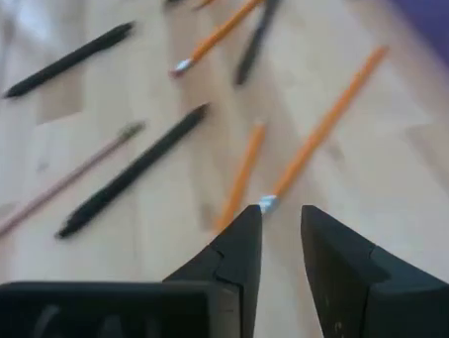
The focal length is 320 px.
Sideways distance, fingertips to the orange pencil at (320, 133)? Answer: Maybe 4.0 cm to the right.
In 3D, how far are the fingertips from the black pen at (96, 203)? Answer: roughly 17.0 cm
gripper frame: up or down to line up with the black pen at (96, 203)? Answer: Move down.
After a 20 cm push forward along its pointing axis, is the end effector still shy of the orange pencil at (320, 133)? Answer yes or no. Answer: no
